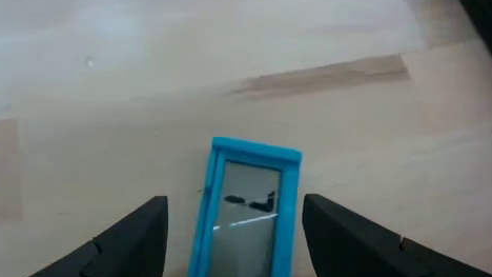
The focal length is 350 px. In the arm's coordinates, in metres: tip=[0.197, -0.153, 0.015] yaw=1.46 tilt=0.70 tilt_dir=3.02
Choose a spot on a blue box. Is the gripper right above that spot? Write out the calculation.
Blue box: pixel (244, 230)
Going straight down, the gripper lands at: (238, 229)
Offset right in the picture: about 0.002 m
Offset up in the picture: about 0.000 m
Picture right, in the arm's axes = (cos(yaw), sin(yaw)) = (cos(1.46), sin(1.46)) = (0.111, 0.994)
Picture up, in the arm's axes = (-sin(yaw), cos(yaw)) = (-0.994, 0.111)
Move = offset right * picture right + offset up * picture up = 0.002 * (0.111, 0.994) + 0.000 * (-0.994, 0.111) = (0.000, 0.002) m
New position = tip + move = (0.197, -0.153) + (0.000, 0.002) = (0.197, -0.151) m
Distance to move = sqrt(0.000^2 + 0.002^2) = 0.002 m
Lined up (within 0.02 m)? 0.002 < 0.02, so yes
